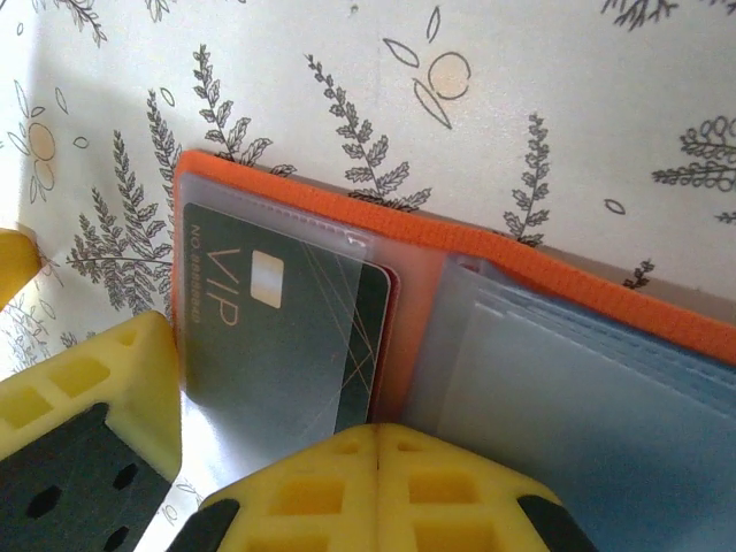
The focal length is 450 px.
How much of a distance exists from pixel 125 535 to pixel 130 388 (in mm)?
38

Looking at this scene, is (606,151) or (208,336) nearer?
(606,151)

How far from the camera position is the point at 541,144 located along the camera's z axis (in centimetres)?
7.1

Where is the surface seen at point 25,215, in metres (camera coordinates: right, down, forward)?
(-0.116, -0.020, 0.149)

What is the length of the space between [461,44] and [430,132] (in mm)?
15

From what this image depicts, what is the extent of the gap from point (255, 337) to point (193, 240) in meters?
0.028

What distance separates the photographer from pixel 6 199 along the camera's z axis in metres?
0.152

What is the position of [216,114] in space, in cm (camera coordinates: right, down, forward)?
(-3.4, -3.6, 9.9)

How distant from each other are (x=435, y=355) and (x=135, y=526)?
0.084 metres

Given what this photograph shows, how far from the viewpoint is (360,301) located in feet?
0.294

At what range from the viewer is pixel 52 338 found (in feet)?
0.540

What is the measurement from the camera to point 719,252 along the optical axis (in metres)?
0.064

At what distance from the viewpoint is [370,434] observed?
0.084 meters

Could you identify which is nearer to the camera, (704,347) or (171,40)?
(704,347)

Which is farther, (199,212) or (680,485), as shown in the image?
(199,212)

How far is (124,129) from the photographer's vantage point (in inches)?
4.50

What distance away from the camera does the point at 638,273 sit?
0.069 meters

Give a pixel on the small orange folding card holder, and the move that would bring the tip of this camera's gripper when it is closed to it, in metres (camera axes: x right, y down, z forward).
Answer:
[380, 230], offset (0.000, -0.044, -0.009)
